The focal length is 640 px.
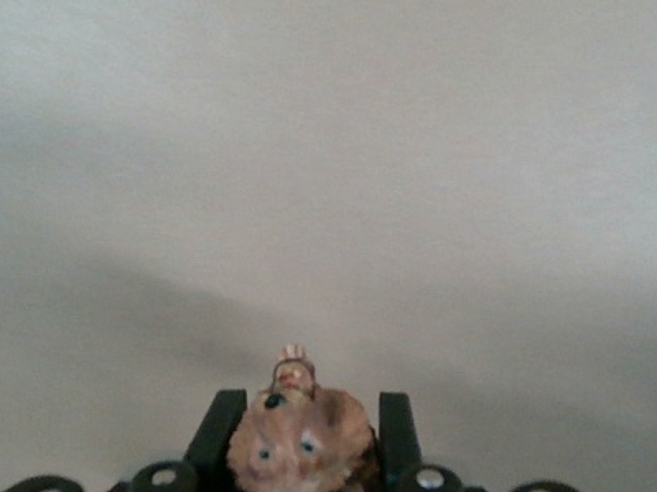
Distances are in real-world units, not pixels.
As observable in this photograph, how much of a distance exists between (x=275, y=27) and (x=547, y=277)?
146 millimetres

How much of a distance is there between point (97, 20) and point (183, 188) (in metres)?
0.074

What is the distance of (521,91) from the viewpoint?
9.62 inches

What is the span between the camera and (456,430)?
0.260 meters

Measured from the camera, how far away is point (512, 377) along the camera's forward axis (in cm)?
25.6

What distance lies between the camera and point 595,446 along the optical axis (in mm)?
258

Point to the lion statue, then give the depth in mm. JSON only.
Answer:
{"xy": [300, 469], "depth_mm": 117}

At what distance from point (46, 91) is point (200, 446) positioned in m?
0.178

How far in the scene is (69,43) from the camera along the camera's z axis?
0.251 meters

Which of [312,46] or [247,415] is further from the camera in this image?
[312,46]

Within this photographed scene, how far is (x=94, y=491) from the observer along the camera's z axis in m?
0.269

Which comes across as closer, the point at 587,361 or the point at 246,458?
the point at 246,458

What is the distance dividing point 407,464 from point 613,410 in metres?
0.165

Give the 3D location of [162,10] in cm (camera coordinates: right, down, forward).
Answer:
(-6.5, -9.2, 24.8)

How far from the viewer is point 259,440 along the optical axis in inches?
4.76

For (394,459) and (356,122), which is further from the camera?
(356,122)

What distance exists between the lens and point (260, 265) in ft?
0.842

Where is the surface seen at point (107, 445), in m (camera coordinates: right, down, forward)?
(-0.090, 0.081, 0.267)
